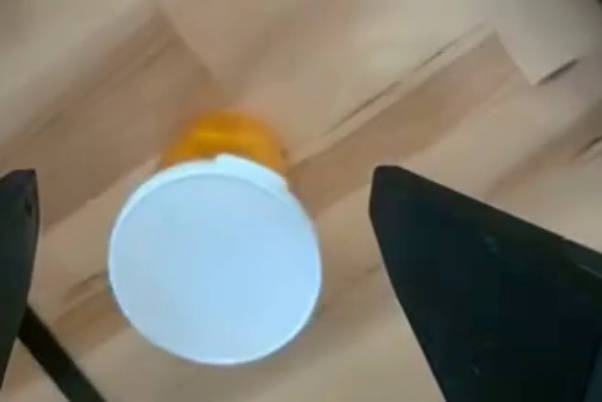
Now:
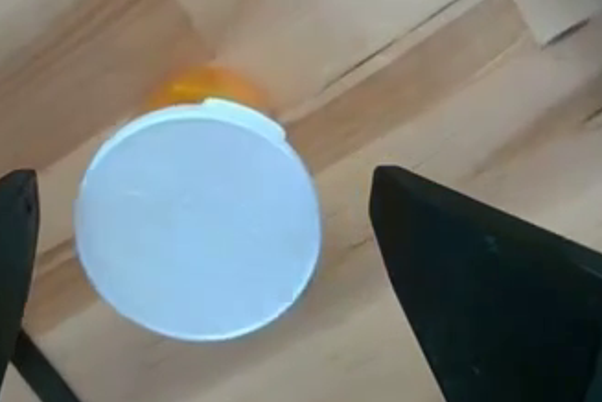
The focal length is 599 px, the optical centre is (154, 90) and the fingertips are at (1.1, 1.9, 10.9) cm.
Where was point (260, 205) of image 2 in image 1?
[266, 247]
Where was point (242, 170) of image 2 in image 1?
[250, 217]
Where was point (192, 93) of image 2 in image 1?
[209, 139]
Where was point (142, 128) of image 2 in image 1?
[165, 182]
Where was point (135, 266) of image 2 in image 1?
[160, 300]
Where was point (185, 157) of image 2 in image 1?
[201, 206]
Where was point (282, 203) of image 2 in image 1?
[285, 244]
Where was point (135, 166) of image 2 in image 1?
[159, 215]
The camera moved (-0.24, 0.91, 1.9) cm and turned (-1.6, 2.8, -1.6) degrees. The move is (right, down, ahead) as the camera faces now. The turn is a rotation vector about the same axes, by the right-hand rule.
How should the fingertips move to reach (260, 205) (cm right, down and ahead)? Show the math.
Same point in image 1: (266, 247)
Lens distortion: small
Corrected for the turn = (266, 247) rotated by (1.6, -2.8, 1.6) degrees = (231, 231)
Shift in x = 231 - 260 = -29 px
Pixels from centre = 231 - 154 = 77 px
Depth = (focal length · move right - pixels from centre · move ahead) / shift = (599 · (-0.24) - 77 · 1.9) / (-29) = (-143.76 - 146.3) / (-29) = -290.06 / (-29) = 10.0 cm
Right of the camera = (x - centre x) · depth / focal length = (260 - 154) · 10.0 / 599 = 1.8 cm
Down from the camera = (y - centre y) · depth / focal length = (205 - 90) · 10.0 / 599 = 1.9 cm
Offset = (right, down, depth) - fingertips = (1.8, 1.9, 10.0) - (1.1, 1.9, 10.9) = (0.7, 0.0, -0.9) cm
Between the fingers? yes
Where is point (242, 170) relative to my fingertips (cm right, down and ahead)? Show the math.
Same point in image 1: (250, 217)
Lens distortion: small
Corrected for the turn = (250, 217) rotated by (1.6, -2.8, 1.6) degrees = (216, 201)
Shift in y = 201 - 170 = 31 px
Pixels from centre = 201 - 90 = 111 px
Depth = (focal length · move down - pixels from centre · move ahead) / shift = (599 · 0.91 - 111 · 1.9) / 31 = (545.09 - 210.9) / 31 = 334.19 / 31 = 10.8 cm
Right of the camera = (x - centre x) · depth / focal length = (242 - 154) · 10.8 / 599 = 1.6 cm
Down from the camera = (y - centre y) · depth / focal length = (170 - 90) · 10.8 / 599 = 1.4 cm
Offset = (right, down, depth) - fingertips = (1.6, 1.4, 10.8) - (1.1, 1.9, 10.9) = (0.5, -0.5, -0.1) cm
Between the fingers? yes
